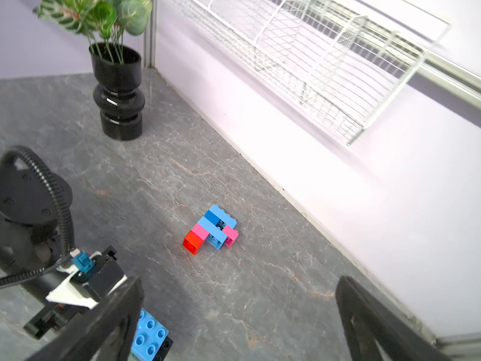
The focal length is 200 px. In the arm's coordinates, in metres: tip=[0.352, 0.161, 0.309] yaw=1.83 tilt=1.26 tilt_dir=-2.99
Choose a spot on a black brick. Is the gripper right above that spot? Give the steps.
Black brick: pixel (166, 347)
Spot straight below the gripper: (173, 358)
Offset right in the picture ≈ -0.017 m
Offset up in the picture ≈ 0.001 m
Picture right, in the arm's axes = (cos(yaw), sin(yaw)) = (cos(1.83), sin(1.83)) = (-0.256, 0.967)
Picture up, in the arm's axes = (-sin(yaw), cos(yaw)) = (-0.967, -0.256)
Move = offset right × picture right + offset up × picture up = -0.017 × (-0.256, 0.967) + 0.001 × (-0.967, -0.256) = (0.003, -0.017) m
Target = tip + move = (0.352, 0.161) + (0.003, -0.017) = (0.355, 0.144) m
Distance to move = √(0.003² + (-0.017)²) = 0.017 m
Lined up (within 0.02 m)? 0.017 < 0.02, so yes
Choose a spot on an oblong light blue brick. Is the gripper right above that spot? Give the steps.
Oblong light blue brick: pixel (147, 337)
Spot straight below the gripper: (173, 358)
Offset right in the picture ≈ -0.040 m
Offset up in the picture ≈ 0.006 m
Picture right, in the arm's axes = (cos(yaw), sin(yaw)) = (cos(1.83), sin(1.83)) = (-0.256, 0.967)
Picture up, in the arm's axes = (-sin(yaw), cos(yaw)) = (-0.967, -0.256)
Move = offset right × picture right + offset up × picture up = -0.040 × (-0.256, 0.967) + 0.006 × (-0.967, -0.256) = (0.004, -0.040) m
Target = tip + move = (0.352, 0.161) + (0.004, -0.040) = (0.356, 0.121) m
Distance to move = √(0.004² + (-0.040)²) = 0.040 m
Lined up (within 0.02 m)? 0.040 ≥ 0.02, so no
